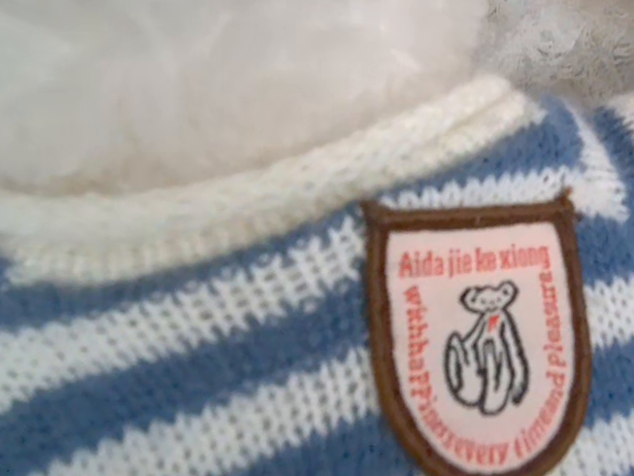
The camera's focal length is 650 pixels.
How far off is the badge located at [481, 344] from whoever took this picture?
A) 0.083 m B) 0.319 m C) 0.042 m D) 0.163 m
A
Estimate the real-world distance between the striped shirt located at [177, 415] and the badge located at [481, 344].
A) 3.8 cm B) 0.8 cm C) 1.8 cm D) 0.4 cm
A
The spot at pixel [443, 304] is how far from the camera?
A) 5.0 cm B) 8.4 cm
B
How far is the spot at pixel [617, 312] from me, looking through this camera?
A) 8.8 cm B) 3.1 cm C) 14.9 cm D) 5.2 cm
A
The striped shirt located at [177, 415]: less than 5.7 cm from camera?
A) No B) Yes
A
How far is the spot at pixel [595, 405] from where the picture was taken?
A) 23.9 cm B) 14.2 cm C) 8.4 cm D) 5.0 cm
C
